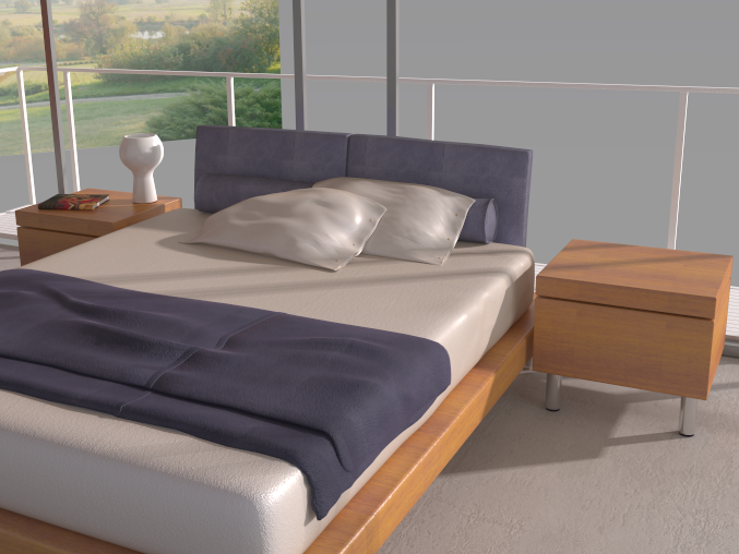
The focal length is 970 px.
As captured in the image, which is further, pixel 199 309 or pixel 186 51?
pixel 186 51

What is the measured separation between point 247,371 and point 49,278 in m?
1.22

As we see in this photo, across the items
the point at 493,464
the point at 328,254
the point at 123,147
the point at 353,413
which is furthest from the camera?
the point at 123,147

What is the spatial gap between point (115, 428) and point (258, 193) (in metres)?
2.12

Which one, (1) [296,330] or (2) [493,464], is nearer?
(1) [296,330]

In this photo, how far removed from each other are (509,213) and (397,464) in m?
1.63

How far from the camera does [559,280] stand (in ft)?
12.0

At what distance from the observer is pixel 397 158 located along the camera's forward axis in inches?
170

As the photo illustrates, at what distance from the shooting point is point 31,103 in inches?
872

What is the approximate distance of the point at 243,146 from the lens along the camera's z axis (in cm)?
464

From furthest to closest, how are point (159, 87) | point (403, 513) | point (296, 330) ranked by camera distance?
1. point (159, 87)
2. point (296, 330)
3. point (403, 513)

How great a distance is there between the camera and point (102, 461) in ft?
7.66

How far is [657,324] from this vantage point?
3.54 meters

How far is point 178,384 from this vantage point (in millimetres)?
2631

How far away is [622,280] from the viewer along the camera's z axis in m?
3.61

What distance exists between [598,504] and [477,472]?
16.4 inches

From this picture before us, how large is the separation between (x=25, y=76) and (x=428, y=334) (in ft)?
69.2

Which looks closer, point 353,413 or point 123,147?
point 353,413

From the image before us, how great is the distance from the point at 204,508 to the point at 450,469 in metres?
1.38

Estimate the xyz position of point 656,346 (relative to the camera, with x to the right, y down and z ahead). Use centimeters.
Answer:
(103, 25, 357)

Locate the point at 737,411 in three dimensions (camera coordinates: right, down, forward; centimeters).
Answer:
(142, 52, 388)

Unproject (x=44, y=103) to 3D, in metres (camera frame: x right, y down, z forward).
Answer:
(-7.68, -4.11, 22.28)

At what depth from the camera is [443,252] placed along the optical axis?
12.7 feet
